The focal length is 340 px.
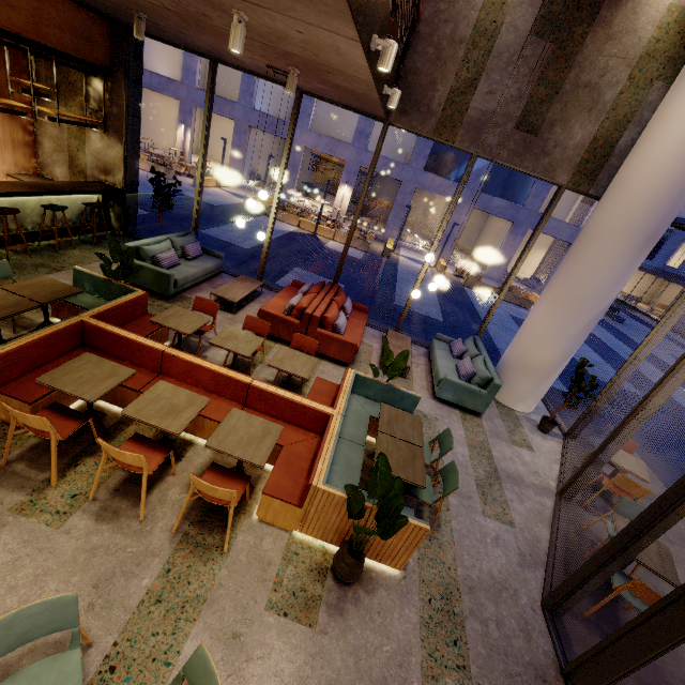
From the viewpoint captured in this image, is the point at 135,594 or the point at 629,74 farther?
the point at 629,74

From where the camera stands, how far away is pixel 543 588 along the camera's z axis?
4.14 m

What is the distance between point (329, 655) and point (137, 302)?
5192mm

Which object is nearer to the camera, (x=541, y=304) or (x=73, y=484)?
(x=73, y=484)

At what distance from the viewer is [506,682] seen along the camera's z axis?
319 cm

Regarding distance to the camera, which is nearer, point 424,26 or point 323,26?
point 323,26

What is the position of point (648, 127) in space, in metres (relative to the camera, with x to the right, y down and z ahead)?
(5.25, -3.69, 5.89)

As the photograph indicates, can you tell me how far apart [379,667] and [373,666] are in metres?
0.06

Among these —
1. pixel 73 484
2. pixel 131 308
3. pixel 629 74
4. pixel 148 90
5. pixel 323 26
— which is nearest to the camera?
pixel 323 26

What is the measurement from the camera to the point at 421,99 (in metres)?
7.03

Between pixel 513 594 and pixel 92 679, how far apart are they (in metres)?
4.07

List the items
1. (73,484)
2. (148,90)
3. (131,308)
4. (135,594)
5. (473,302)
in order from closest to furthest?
(135,594), (73,484), (131,308), (473,302), (148,90)

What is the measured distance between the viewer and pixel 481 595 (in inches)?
151

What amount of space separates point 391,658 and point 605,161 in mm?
9015

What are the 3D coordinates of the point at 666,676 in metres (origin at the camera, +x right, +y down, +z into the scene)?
(3.49, 3.60, 3.69)

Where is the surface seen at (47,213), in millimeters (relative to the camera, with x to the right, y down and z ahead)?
(-6666, -2915, 7742)

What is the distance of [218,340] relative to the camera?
201 inches

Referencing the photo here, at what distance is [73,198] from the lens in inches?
323

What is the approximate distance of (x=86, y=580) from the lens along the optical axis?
2.86m

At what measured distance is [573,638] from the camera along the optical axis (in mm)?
3734

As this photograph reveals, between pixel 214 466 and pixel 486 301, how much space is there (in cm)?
1758

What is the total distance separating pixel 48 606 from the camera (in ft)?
6.76

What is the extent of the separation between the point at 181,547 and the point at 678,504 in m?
4.52
